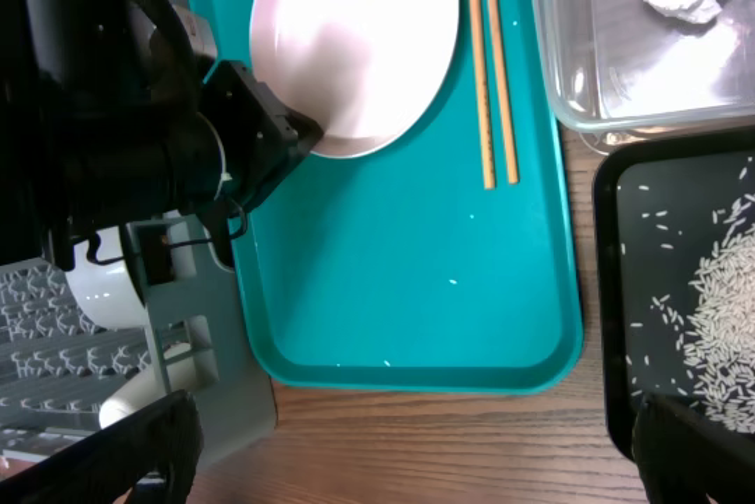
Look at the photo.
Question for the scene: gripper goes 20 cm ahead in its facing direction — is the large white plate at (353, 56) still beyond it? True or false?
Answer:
True.
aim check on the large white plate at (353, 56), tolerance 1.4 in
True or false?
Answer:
False.
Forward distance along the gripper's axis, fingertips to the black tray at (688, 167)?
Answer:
~7.4 in.
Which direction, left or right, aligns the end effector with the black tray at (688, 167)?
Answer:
Right.
